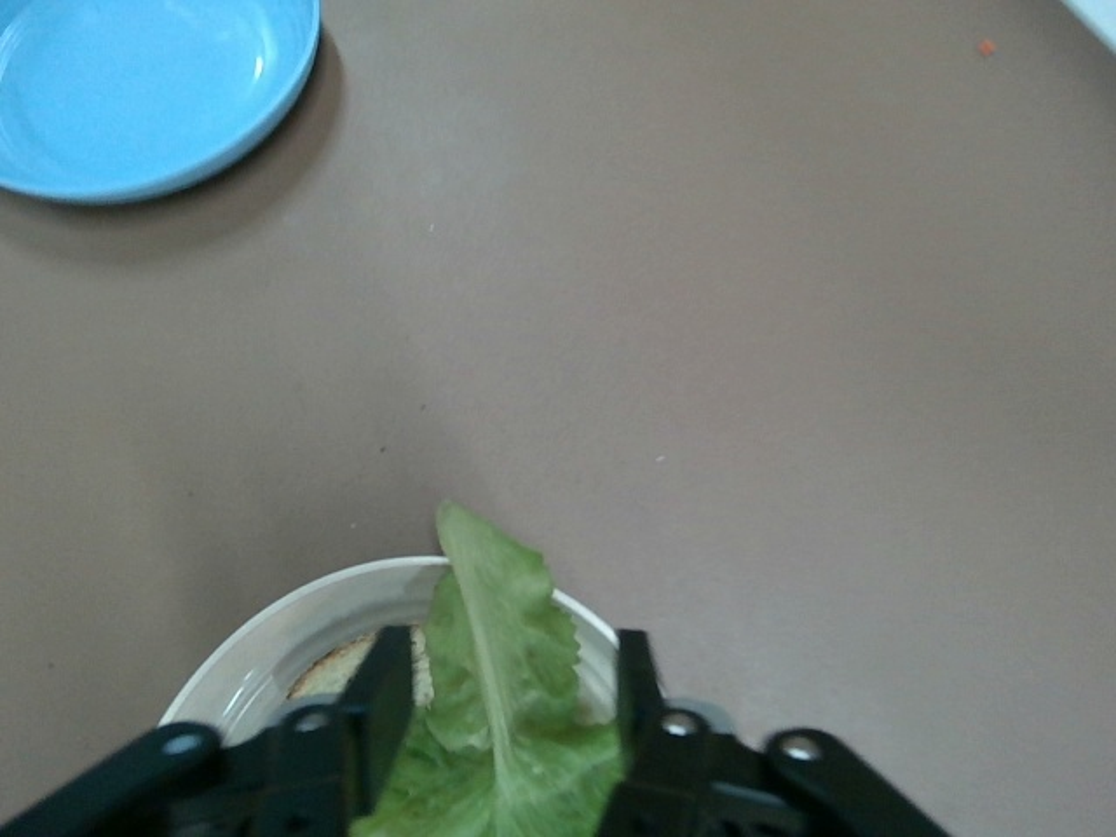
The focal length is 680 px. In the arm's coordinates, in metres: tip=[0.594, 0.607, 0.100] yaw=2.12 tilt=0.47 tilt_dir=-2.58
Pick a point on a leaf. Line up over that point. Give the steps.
Leaf: at (497, 647)
Spot straight below the gripper: (531, 667)
Offset right in the picture ≈ -0.011 m
Offset up in the picture ≈ 0.007 m
Picture right, in the arm's axes = (cos(yaw), sin(yaw)) = (cos(2.12), sin(2.12)) = (-0.522, 0.853)
Picture up, in the arm's axes = (-sin(yaw), cos(yaw)) = (-0.853, -0.522)
Move = offset right × picture right + offset up × picture up = -0.011 × (-0.522, 0.853) + 0.007 × (-0.853, -0.522) = (0.000, -0.013) m
Goal = tip + move = (0.594, 0.607) + (0.000, -0.013) = (0.594, 0.594) m
Distance to move = √(0.000² + (-0.013)²) = 0.013 m
Already lined up (within 0.02 m)? 0.013 < 0.02, so yes
